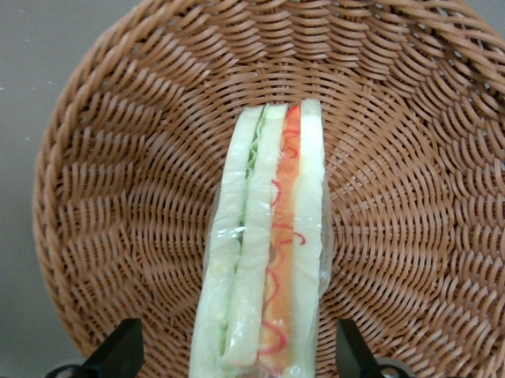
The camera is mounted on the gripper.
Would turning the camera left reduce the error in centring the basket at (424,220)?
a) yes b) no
b

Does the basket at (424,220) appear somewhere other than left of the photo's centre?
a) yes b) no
a

